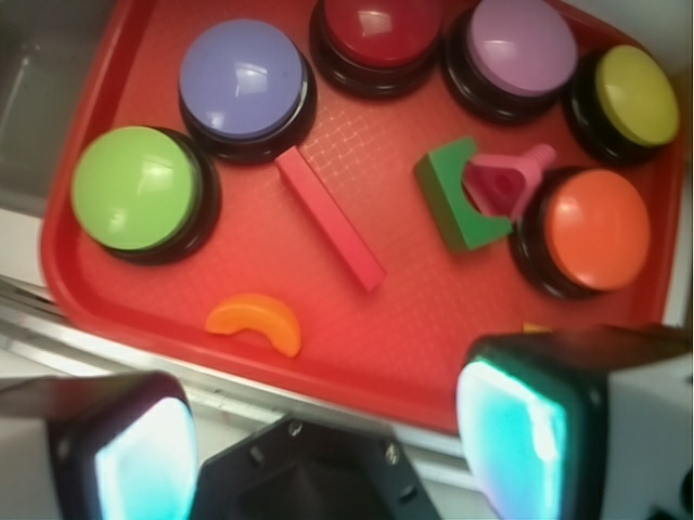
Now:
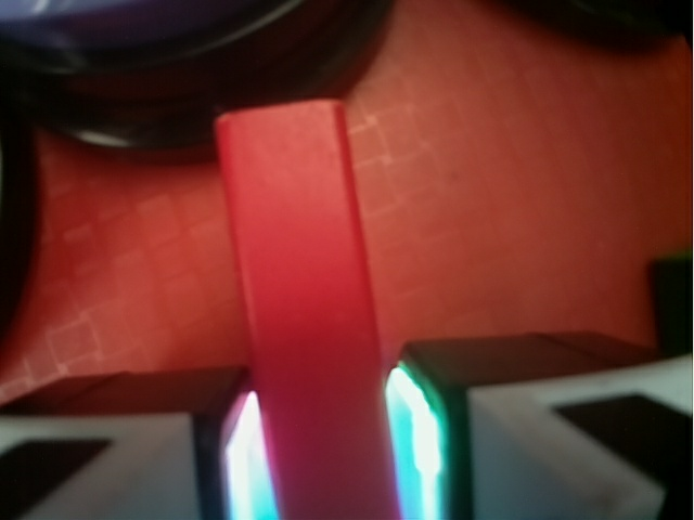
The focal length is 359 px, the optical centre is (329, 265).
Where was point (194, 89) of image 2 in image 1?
[269, 143]
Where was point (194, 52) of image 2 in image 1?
[271, 136]
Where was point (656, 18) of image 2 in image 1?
[407, 85]
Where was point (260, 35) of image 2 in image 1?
[284, 129]
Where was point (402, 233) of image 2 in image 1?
[331, 172]
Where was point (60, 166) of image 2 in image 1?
[224, 169]
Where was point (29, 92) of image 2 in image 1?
[219, 148]
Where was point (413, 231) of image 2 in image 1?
[334, 171]
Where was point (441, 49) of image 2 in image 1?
[334, 115]
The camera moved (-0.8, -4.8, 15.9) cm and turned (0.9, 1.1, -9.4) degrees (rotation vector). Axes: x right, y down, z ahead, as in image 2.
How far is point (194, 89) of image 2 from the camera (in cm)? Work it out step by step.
In image 1: (269, 143)
Lens distortion: small
With the camera's turn undone = (269, 143) rotated by (-0.9, -1.1, 9.4) degrees = (283, 140)
Shift in x = 283 - 194 = 89 px
Pixels from centre = 283 - 329 = -46 px
Depth = (focal length × move right - pixels from centre × move ahead) / shift = (359 × (-0.8) - (-46) × 15.9) / 89 = (-287.2 - (-731.4)) / 89 = 444.2 / 89 = 5.0 cm
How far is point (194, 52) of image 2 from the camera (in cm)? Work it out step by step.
In image 1: (271, 136)
Lens distortion: too large to triangulate
Depth ≈ 4.4 cm
